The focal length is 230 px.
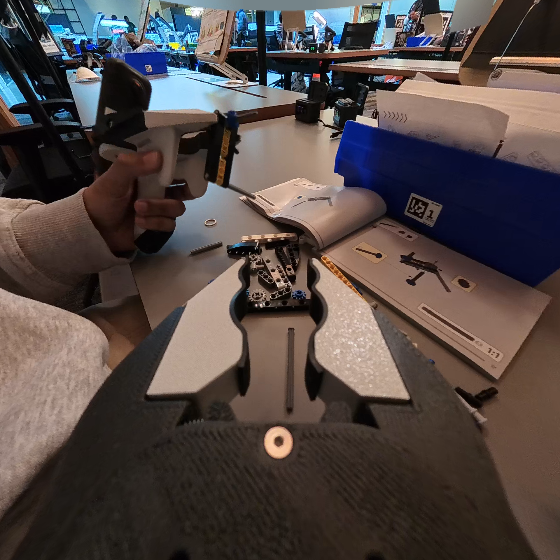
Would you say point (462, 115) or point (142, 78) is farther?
point (142, 78)

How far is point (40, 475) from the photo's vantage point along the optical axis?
108mm

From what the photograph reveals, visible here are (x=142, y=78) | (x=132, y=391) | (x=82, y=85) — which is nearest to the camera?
(x=132, y=391)

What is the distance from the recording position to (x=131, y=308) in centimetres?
24.1

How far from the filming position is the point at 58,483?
1.86 inches

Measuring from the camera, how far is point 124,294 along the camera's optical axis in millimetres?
696

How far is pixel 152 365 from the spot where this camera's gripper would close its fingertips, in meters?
0.099

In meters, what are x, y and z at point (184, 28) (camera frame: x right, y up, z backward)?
(-1.921, 5.080, -4.739)

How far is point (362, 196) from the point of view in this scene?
0.315m

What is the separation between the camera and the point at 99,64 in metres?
1.944

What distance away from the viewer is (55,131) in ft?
2.042

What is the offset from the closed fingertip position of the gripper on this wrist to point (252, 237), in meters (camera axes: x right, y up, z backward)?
(-0.035, 0.039, -0.141)

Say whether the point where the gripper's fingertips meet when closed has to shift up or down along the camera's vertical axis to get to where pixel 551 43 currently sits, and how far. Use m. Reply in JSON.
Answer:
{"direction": "up", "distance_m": 0.270}

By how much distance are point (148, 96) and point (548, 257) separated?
1.464ft

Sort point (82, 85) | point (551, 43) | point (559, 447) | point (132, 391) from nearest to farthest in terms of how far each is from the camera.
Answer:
point (132, 391), point (559, 447), point (551, 43), point (82, 85)

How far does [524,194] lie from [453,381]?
17.3 centimetres

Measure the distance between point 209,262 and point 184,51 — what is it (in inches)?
239.44

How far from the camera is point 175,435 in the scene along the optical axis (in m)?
0.051

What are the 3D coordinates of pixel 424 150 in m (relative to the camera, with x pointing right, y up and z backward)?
(0.155, 0.140, -0.253)

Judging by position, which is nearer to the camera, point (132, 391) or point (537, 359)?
point (132, 391)

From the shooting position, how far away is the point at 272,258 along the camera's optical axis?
0.911ft

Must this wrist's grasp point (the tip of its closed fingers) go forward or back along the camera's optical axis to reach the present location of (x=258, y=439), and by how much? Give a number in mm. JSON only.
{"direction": "back", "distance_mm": 102}

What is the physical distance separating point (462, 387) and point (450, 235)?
0.180 metres

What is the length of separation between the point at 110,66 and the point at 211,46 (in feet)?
3.549

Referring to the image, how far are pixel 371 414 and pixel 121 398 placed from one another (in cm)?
6.5

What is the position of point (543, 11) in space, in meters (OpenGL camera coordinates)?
(0.322, 0.329, -0.287)

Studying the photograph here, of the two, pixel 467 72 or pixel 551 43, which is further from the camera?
pixel 467 72
